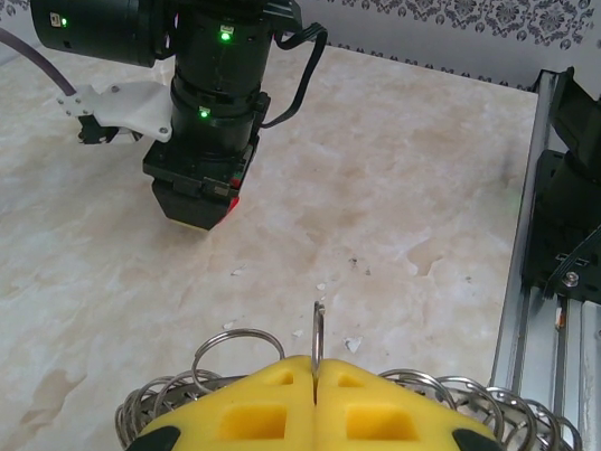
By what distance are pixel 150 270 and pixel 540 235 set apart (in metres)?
0.351

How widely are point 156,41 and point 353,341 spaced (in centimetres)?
24.4

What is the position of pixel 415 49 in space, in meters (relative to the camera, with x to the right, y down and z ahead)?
(0.184, -0.280, 0.692)

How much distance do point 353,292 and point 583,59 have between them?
9.82 inches

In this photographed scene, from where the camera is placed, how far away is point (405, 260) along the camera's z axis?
1.282 ft

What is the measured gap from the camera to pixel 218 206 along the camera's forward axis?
1.093 feet

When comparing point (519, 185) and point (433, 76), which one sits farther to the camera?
point (433, 76)

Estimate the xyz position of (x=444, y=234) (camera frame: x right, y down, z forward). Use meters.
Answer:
(0.136, 0.008, 0.411)

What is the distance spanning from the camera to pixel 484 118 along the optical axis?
1.793 feet

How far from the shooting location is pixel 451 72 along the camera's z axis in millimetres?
692

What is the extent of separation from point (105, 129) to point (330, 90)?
0.343m

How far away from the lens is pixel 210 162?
1.014 ft

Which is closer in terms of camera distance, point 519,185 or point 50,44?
point 50,44

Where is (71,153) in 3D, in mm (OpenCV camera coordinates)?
(-253, -79, 490)

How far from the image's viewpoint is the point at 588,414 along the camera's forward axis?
0.298 meters

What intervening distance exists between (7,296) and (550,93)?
2.193ft

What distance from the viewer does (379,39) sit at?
0.708 m

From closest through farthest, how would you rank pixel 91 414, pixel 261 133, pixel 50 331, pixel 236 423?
pixel 236 423 < pixel 91 414 < pixel 50 331 < pixel 261 133

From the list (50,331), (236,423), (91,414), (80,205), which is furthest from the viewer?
(80,205)

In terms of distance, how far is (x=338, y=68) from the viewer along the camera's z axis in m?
0.629

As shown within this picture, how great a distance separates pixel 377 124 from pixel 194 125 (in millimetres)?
299

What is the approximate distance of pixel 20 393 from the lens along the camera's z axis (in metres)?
0.308

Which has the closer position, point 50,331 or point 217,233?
point 50,331
